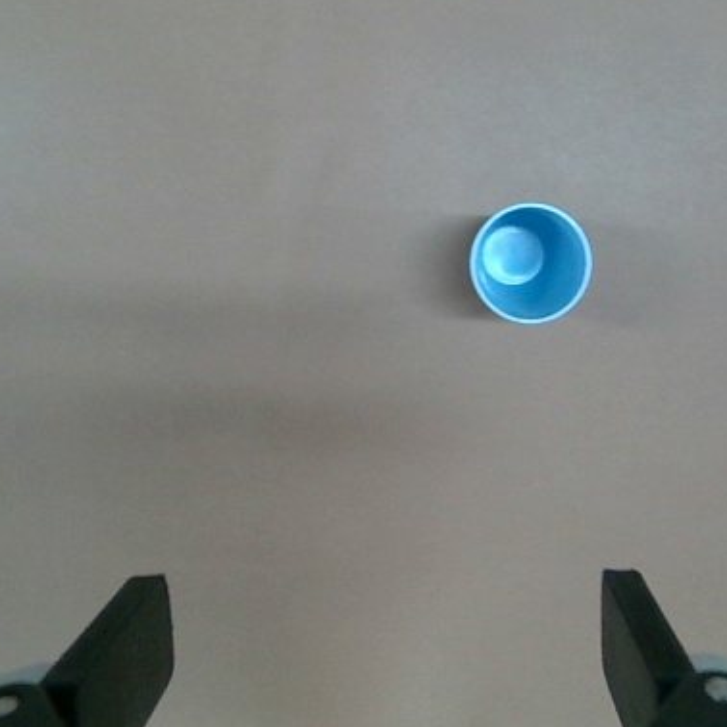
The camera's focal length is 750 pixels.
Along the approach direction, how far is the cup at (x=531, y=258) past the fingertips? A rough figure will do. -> approximately 43 centimetres
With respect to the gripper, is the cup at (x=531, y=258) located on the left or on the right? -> right
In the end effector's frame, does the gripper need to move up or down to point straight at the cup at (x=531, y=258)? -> up
